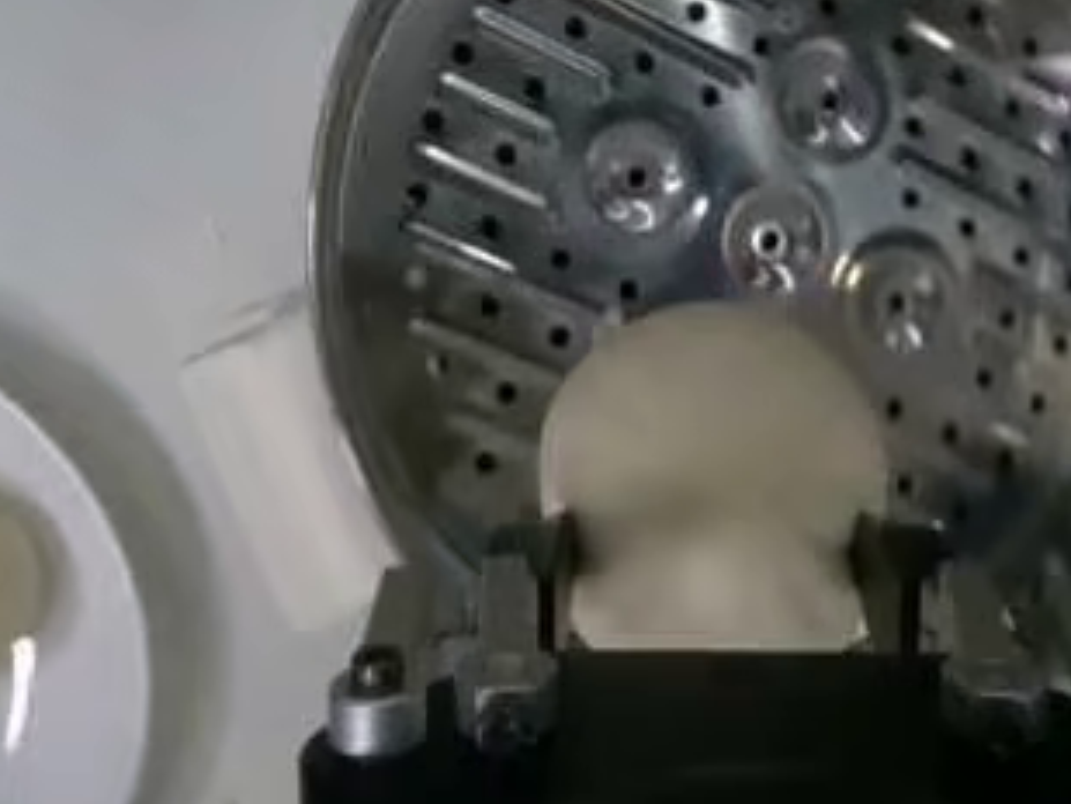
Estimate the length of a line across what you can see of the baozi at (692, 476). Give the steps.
Actual size ~ 7.3 cm
Endpoints: (542, 476), (889, 476)
Apparent size = 889 - 542 = 347 px
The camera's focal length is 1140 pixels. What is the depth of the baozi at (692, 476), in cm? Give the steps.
Distance from the camera = focal length * actual size / apparent size = 1140 * 7.3 / 347 = 24.0 cm
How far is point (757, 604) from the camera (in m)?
0.227
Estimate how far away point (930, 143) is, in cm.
38.6
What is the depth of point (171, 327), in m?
0.468
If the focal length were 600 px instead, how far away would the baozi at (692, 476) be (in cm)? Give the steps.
Distance from the camera = focal length * actual size / apparent size = 600 * 7.3 / 347 = 12.6 cm
